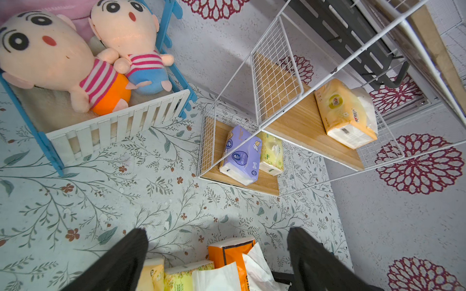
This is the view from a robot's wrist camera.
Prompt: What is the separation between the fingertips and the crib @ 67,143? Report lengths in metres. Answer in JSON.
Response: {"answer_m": 0.297}

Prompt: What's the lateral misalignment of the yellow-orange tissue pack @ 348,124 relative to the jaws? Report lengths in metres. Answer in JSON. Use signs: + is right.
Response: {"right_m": 0.245}

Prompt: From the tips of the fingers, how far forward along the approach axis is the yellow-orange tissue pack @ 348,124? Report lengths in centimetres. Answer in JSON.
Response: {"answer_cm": 23.2}

